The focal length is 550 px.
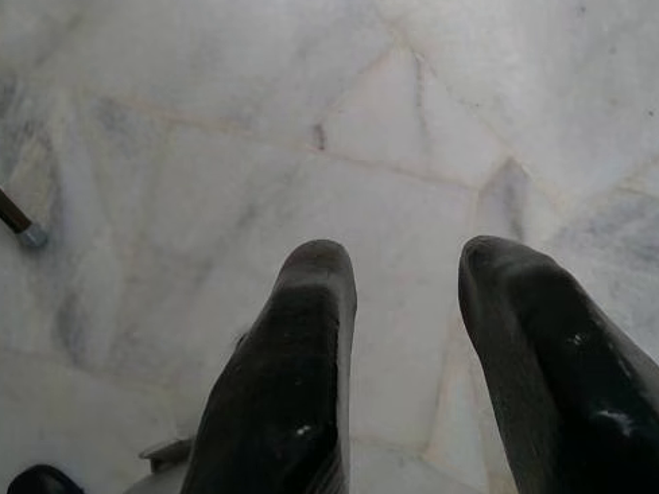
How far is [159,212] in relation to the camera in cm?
68.0

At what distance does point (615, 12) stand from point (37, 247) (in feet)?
2.587

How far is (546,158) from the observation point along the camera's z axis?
658 mm

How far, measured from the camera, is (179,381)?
0.666 meters

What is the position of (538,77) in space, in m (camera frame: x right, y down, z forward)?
(0.264, -0.214, 0.664)

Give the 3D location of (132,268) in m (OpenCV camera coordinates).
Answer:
(-0.241, 0.026, 0.678)

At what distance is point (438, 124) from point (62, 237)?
0.489m

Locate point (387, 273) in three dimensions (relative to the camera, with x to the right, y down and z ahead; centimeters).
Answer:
(7.1, 3.2, 66.0)

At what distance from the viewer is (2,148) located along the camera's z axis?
2.285ft

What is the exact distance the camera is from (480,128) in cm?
66.3

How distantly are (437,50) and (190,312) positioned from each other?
449 mm

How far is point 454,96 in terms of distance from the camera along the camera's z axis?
26.25 inches

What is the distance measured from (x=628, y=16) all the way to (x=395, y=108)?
324mm

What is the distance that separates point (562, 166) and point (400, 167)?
0.201 meters

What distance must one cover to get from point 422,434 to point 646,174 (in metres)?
0.422

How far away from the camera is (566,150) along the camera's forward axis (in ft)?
2.159

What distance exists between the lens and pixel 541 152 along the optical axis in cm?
65.9

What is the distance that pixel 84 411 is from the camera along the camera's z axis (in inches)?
26.34
